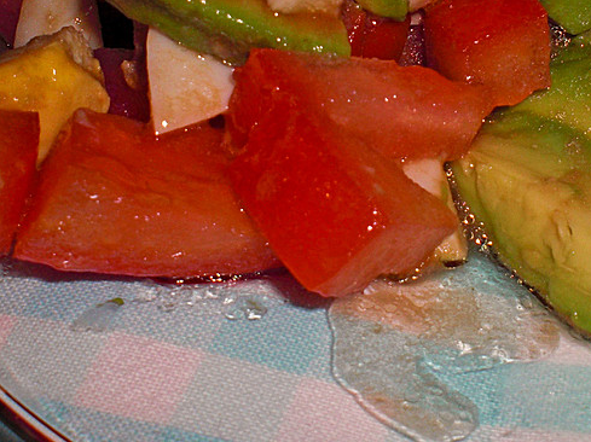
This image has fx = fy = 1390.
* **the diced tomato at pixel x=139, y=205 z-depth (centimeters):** 19.6
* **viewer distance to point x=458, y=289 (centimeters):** 20.9
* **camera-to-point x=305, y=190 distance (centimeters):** 19.0
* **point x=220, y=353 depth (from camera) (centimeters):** 19.7
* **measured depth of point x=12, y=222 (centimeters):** 19.7
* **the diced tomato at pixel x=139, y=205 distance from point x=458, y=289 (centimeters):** 4.9
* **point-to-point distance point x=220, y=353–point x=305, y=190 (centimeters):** 2.8
